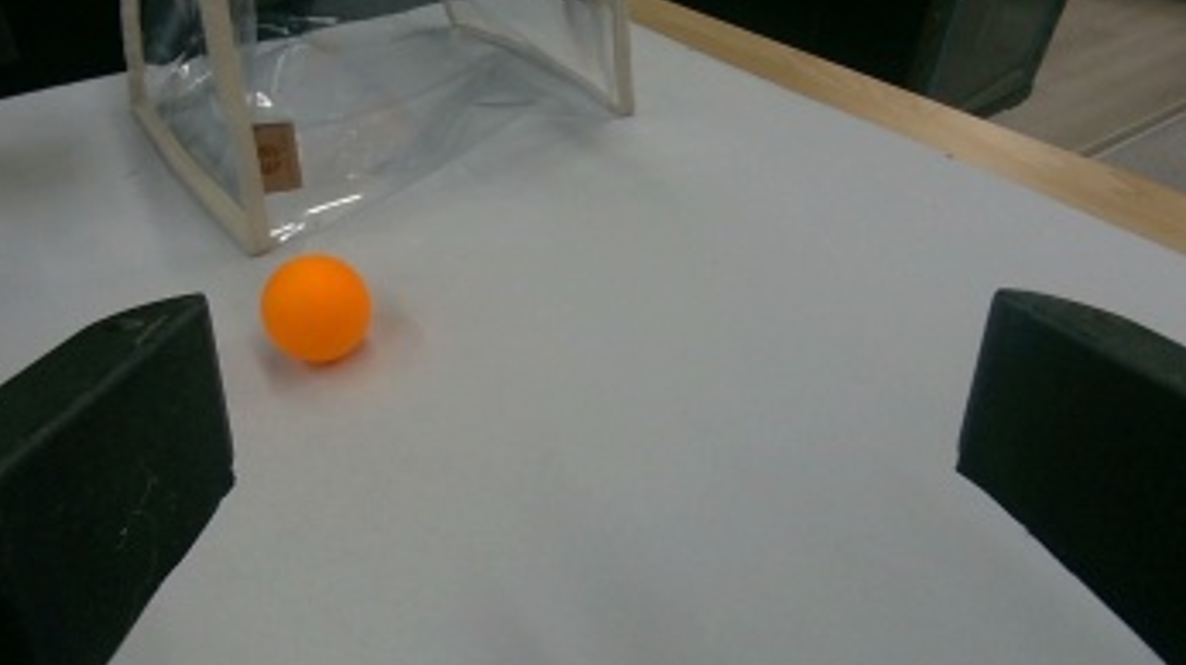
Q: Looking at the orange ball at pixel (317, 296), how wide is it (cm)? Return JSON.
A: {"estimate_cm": 3.8}
